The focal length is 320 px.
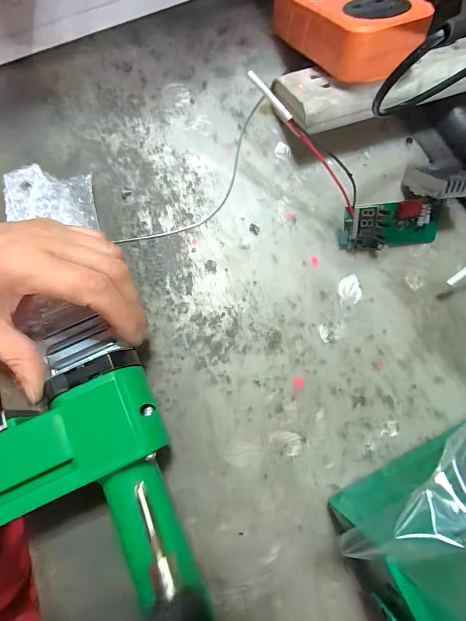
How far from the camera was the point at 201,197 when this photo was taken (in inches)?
10.19

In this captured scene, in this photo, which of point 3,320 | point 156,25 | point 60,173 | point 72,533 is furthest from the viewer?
point 156,25

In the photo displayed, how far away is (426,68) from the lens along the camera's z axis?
10.17 inches

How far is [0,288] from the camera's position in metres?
0.150

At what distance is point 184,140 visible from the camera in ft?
0.876

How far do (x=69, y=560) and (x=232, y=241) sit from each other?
9.62 inches

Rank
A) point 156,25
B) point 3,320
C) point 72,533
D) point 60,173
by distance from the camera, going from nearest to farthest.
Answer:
point 3,320
point 72,533
point 60,173
point 156,25

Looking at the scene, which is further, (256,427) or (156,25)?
(156,25)

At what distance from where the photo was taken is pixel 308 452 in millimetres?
227

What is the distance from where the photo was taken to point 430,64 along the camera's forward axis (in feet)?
0.850

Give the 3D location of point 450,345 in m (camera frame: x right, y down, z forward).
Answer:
(0.157, 0.027, 0.257)

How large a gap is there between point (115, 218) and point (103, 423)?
157mm

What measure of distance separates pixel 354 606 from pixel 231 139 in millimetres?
345

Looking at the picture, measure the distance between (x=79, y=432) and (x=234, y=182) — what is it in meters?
0.216

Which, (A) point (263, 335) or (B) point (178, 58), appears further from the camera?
(B) point (178, 58)

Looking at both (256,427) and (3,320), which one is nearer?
(3,320)

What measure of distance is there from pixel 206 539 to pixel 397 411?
0.516 feet

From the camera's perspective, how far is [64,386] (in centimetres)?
16.6

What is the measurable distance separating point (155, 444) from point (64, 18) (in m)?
0.332

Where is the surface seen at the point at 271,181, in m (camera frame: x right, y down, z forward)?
(0.029, -0.106, 0.269)

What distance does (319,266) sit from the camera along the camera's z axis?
25.9cm

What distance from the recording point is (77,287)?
15.4 cm

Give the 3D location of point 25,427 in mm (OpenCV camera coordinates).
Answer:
(-113, 64, 159)
